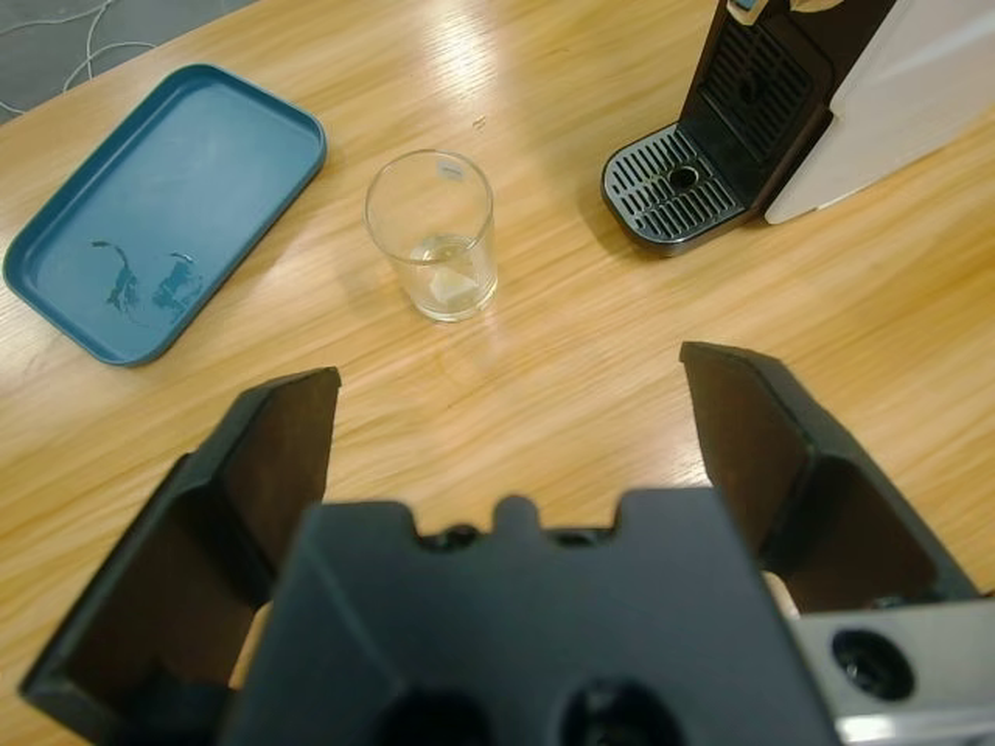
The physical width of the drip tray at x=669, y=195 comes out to 0.074 m.
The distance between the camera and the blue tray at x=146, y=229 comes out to 0.355 m.
